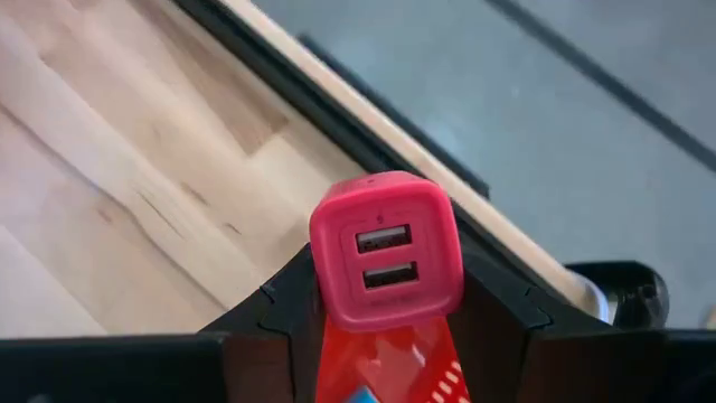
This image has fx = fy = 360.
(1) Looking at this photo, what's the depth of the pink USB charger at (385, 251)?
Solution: About 8.8 cm.
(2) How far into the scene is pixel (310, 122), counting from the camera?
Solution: About 26.6 cm.
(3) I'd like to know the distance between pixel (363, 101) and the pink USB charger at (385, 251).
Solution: About 19.5 cm.
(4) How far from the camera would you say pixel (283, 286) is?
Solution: About 7.6 cm.
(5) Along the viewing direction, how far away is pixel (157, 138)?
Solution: About 25.4 cm.
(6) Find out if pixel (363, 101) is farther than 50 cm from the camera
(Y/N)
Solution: N.
